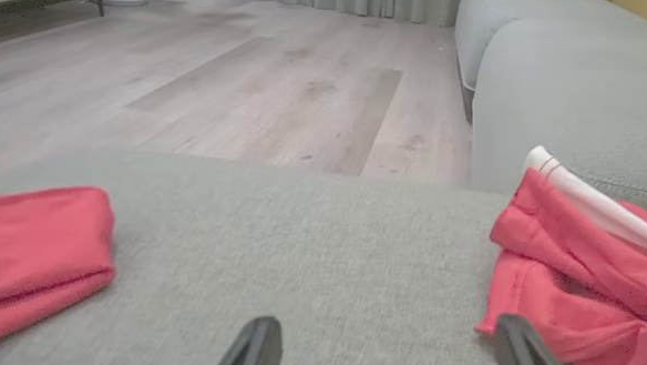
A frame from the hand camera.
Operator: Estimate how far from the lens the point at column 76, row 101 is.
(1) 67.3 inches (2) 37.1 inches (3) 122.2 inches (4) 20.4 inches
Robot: (1) 67.3 inches
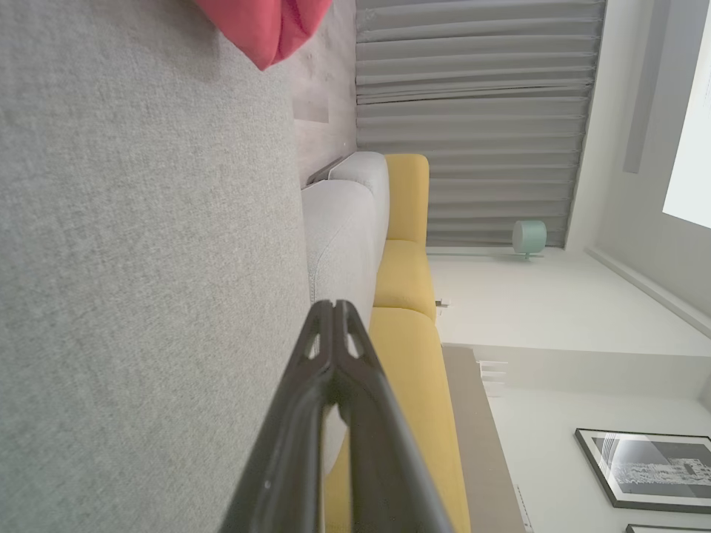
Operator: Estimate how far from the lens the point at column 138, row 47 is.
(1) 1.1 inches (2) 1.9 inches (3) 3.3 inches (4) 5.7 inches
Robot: (4) 5.7 inches
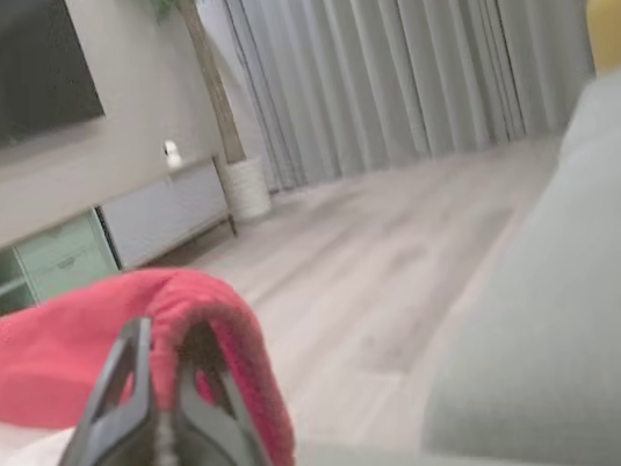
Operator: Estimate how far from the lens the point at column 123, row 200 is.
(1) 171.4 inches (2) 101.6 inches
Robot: (2) 101.6 inches
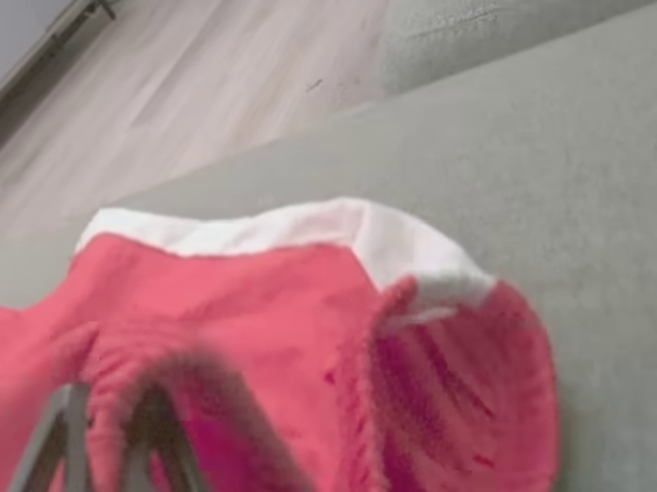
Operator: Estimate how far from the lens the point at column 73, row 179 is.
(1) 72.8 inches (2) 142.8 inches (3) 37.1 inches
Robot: (1) 72.8 inches
